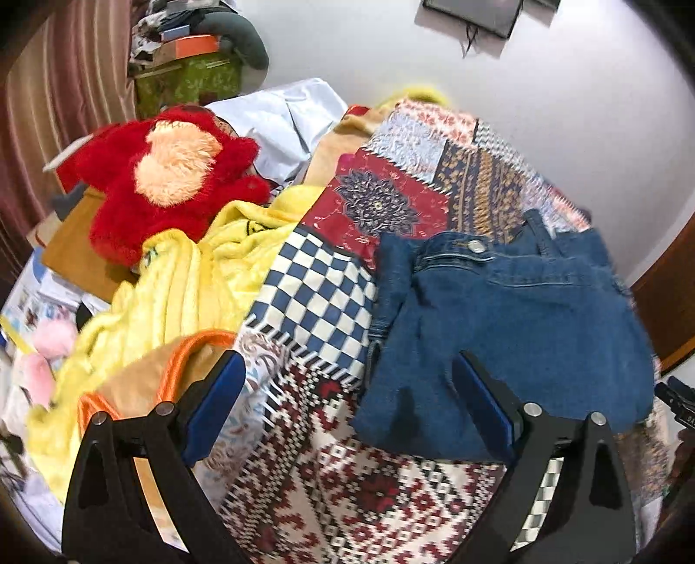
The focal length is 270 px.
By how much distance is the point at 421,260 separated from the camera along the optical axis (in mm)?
248

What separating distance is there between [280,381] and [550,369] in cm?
23.7

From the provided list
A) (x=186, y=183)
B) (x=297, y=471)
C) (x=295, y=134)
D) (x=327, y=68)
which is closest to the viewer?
(x=297, y=471)

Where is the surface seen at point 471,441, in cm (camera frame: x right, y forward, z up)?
(9.4, 16.0, -12.4)

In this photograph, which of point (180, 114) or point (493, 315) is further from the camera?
point (180, 114)

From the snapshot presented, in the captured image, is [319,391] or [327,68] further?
[327,68]

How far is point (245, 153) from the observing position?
1.190 feet

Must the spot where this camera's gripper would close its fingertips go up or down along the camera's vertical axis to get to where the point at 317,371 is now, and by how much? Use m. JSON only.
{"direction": "down", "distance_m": 0.040}

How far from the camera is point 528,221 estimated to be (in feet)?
0.939

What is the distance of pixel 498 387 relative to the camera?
7.7 cm

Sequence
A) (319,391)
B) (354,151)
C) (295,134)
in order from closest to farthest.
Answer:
1. (319,391)
2. (354,151)
3. (295,134)

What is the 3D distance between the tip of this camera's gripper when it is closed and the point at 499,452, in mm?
87

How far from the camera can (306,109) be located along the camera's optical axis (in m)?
0.598

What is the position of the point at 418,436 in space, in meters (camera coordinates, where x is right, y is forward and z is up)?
(0.051, 0.166, -0.114)

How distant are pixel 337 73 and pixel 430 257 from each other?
51.83 inches

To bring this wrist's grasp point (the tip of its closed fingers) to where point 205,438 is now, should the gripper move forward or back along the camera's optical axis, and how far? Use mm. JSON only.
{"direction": "back", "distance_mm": 65}

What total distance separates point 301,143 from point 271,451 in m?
0.597

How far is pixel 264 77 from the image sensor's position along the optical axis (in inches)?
44.01

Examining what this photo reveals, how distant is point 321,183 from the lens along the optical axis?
33.6 centimetres

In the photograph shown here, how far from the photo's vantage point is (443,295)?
23.1 centimetres

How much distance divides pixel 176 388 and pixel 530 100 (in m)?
1.553

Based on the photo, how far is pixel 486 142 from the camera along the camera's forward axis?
0.469 m

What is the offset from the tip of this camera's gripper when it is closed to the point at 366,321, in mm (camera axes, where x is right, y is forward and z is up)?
(16, 105, -2)

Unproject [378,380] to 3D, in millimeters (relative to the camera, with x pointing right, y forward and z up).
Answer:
(23, 189, -76)

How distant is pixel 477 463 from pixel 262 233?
325 mm

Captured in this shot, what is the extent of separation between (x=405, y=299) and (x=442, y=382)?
79 millimetres

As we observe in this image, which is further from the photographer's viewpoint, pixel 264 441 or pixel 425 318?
pixel 425 318
